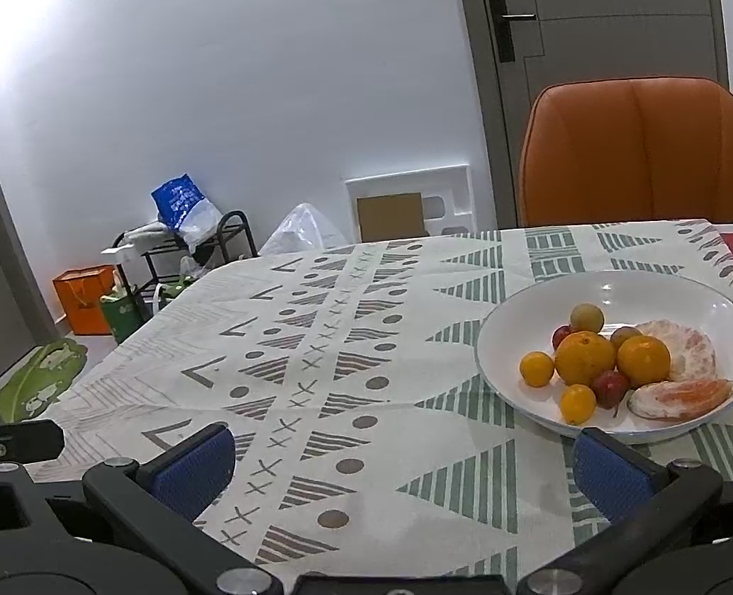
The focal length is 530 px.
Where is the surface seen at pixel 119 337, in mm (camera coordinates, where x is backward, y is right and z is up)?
(-2309, -1170, -185)

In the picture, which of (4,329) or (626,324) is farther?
(4,329)

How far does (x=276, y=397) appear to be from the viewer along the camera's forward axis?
1.423 feet

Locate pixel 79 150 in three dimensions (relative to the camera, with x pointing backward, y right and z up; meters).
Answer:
(-2.237, -1.402, 0.711)

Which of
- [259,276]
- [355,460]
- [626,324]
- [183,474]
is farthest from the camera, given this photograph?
[259,276]

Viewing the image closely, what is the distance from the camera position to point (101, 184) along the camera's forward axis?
2.286m

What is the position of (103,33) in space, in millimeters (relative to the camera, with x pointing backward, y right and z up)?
(-1927, -1184, 1163)

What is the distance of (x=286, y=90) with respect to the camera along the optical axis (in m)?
1.859

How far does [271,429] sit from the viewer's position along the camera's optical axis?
0.394m

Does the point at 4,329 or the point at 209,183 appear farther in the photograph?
the point at 4,329

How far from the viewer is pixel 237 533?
11.75 inches

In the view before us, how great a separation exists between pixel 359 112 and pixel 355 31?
0.978 ft

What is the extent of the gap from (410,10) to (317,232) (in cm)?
84.7

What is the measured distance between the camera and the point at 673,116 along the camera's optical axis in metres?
0.751

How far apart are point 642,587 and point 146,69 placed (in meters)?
2.368

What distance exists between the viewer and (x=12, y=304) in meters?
2.452

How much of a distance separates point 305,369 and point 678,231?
1.467ft

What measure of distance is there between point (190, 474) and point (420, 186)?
181.1cm

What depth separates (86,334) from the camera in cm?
255.5

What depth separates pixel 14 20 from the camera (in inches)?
78.38

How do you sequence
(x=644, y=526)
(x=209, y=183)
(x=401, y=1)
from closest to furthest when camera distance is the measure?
(x=644, y=526) < (x=401, y=1) < (x=209, y=183)

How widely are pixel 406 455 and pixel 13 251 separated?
2.795 meters

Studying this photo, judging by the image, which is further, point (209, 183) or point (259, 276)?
point (209, 183)
